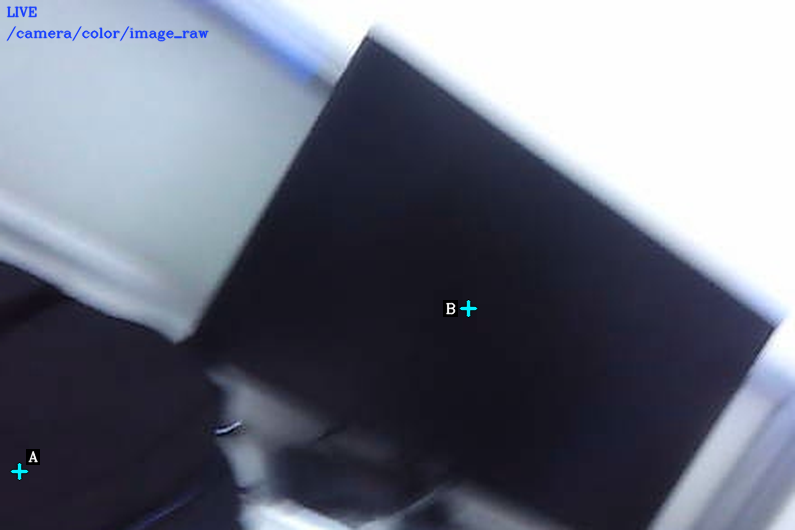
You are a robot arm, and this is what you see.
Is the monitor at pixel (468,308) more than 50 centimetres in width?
no
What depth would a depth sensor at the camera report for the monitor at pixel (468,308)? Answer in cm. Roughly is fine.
approx. 77 centimetres
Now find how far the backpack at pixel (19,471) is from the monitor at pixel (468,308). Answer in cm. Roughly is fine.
approx. 43 centimetres
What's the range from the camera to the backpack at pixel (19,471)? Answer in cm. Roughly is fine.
approx. 42 centimetres
